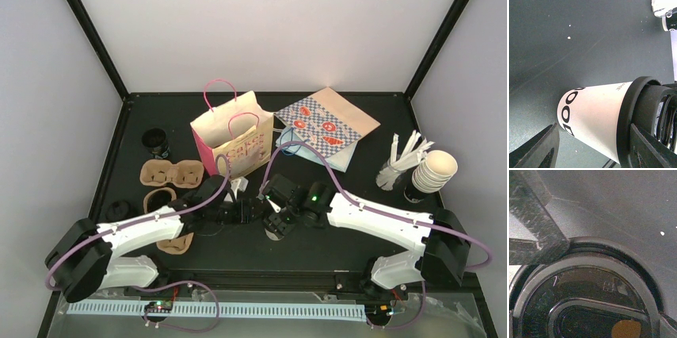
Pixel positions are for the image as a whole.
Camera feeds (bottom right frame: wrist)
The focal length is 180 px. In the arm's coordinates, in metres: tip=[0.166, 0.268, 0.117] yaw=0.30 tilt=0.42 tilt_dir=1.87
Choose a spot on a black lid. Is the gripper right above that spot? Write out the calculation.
Black lid: pixel (584, 326)
Going straight down, the gripper lands at: (583, 320)
Offset right in the picture ≈ 0.001 m
Offset up in the picture ≈ 0.000 m
Picture right, in the arm's axes = (cos(yaw), sin(yaw)) = (cos(0.30), sin(0.30)) = (0.955, 0.296)
Picture up, in the arm's axes = (-sin(yaw), cos(yaw)) = (-0.296, 0.955)
Move = offset right × picture right + offset up × picture up = 0.001 × (0.955, 0.296) + 0.000 × (-0.296, 0.955) = (0.001, 0.000) m
Goal = tip + move = (0.166, 0.268) + (0.001, 0.000) = (0.167, 0.268) m
Distance to move = √(0.001² + 0.000²) = 0.001 m
Lined up (within 0.02 m)? 0.001 < 0.02, so yes
